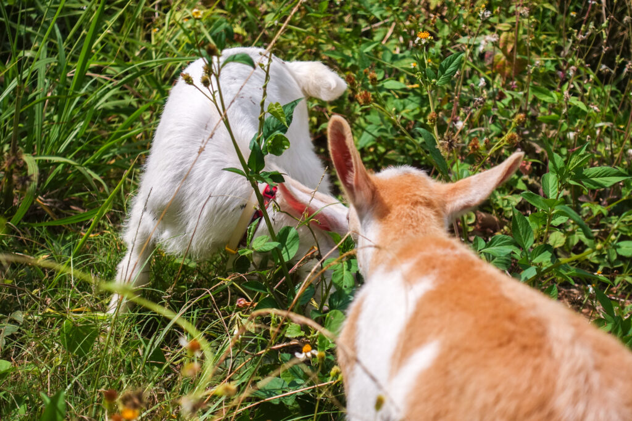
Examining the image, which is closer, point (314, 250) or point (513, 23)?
point (314, 250)

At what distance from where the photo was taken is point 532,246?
116 inches

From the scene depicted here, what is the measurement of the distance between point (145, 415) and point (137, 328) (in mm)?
837

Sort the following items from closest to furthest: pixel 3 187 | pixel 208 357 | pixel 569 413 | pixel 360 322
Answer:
1. pixel 569 413
2. pixel 360 322
3. pixel 208 357
4. pixel 3 187

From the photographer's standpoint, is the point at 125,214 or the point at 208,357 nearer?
the point at 208,357

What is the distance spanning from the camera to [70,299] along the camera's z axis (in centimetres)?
267

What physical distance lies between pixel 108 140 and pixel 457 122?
7.44ft

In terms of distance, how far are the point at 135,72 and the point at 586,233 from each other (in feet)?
9.60

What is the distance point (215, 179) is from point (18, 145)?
57.8 inches

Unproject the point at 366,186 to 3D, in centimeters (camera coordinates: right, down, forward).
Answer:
(16, -8, 185)

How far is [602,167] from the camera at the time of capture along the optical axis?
7.58ft

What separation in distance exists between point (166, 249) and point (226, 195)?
581 millimetres

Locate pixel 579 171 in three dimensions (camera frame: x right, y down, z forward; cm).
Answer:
(106, -16, 228)

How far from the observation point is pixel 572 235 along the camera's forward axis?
10.3ft

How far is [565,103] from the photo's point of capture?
3311 mm

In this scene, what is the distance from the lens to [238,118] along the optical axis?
2.79m

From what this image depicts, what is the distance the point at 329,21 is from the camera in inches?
177

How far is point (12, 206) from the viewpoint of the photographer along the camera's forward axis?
3088 millimetres

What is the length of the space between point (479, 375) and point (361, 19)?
3762mm

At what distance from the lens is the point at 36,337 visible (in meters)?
2.43

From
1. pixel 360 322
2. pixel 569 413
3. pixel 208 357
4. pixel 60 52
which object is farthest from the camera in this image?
pixel 60 52

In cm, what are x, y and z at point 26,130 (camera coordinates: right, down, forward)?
(-180, -49, 352)

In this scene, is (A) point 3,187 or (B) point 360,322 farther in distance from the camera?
(A) point 3,187
